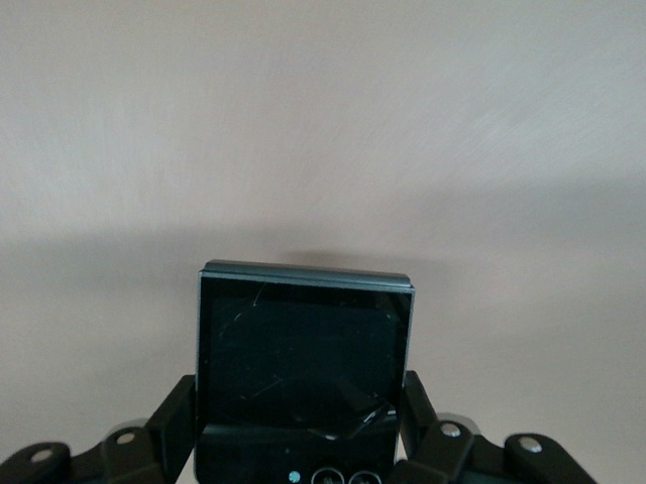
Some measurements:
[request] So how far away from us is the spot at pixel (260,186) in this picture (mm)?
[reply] Maybe 176 millimetres.
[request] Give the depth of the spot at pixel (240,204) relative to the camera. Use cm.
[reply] Maybe 17.7 centimetres.
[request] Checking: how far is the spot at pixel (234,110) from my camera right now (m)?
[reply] Around 0.172 metres.
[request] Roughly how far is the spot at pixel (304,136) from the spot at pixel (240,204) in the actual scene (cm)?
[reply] The distance is about 4.2 centimetres.
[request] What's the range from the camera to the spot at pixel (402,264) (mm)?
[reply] Maybe 178 millimetres.
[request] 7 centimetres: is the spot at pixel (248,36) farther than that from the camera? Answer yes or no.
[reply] yes
